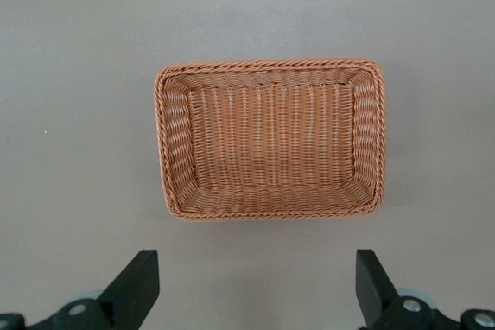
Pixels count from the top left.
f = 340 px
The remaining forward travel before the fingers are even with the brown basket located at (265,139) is 0.404 metres.
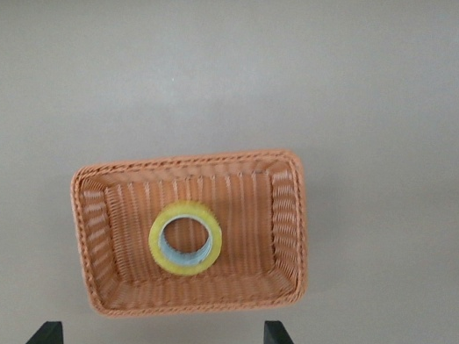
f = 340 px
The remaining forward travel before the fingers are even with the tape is 0.373 metres.
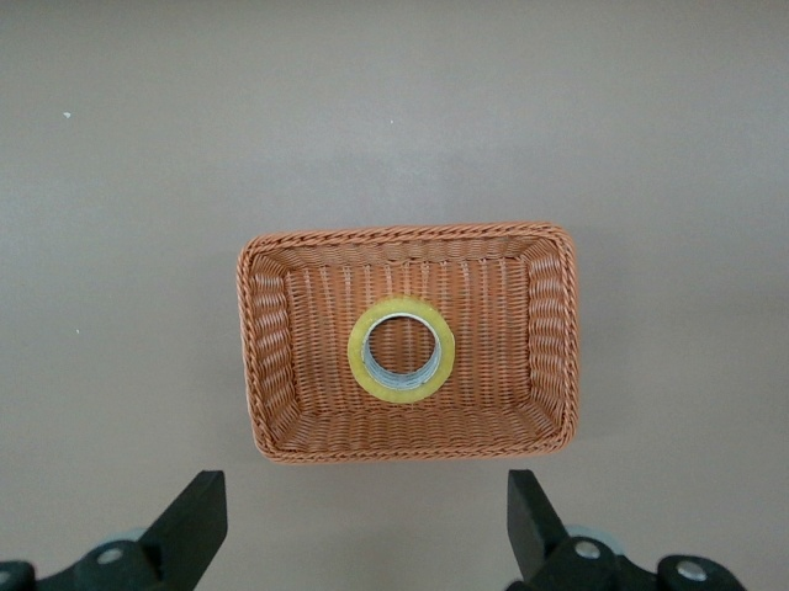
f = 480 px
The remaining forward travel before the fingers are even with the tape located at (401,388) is 0.348 metres.
